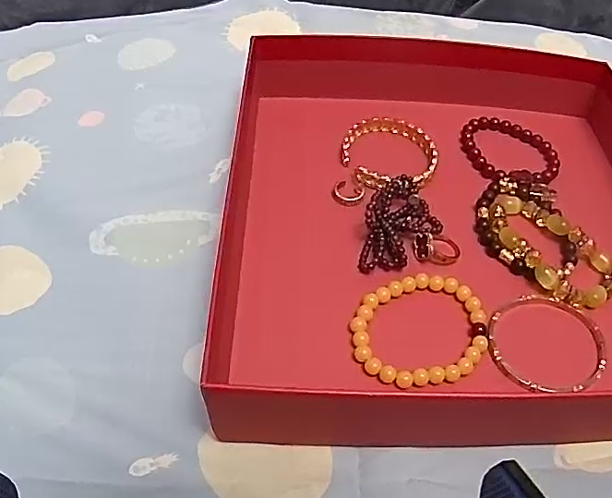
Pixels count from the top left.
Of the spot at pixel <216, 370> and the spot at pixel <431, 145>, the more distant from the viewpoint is the spot at pixel <431, 145>.
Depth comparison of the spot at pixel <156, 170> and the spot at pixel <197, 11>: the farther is the spot at pixel <197, 11>.
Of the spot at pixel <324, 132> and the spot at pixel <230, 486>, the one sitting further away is the spot at pixel <324, 132>.
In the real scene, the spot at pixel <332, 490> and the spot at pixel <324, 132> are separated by 21.8cm, point to point.
